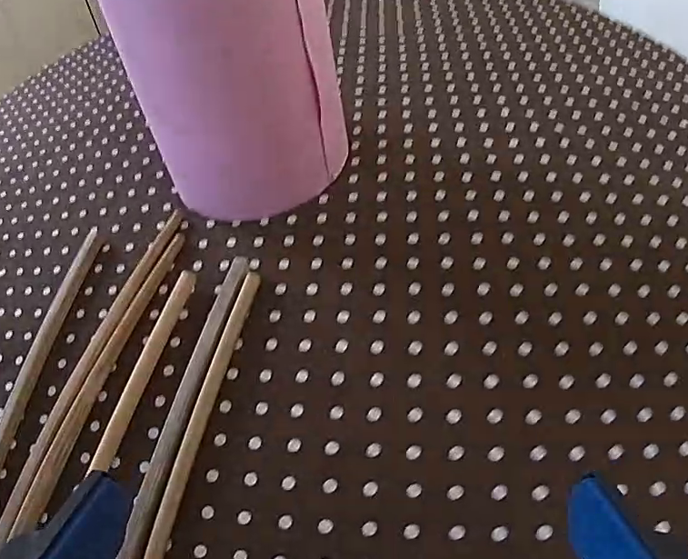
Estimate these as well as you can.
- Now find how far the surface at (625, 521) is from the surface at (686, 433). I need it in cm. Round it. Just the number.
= 8
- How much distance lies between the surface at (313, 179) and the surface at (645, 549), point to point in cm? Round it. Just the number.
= 18
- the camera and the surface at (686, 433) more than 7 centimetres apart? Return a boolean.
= true
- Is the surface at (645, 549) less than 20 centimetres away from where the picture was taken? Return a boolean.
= true
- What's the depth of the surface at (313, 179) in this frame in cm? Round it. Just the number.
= 22
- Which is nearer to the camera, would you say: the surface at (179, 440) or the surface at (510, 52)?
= surface at (179, 440)
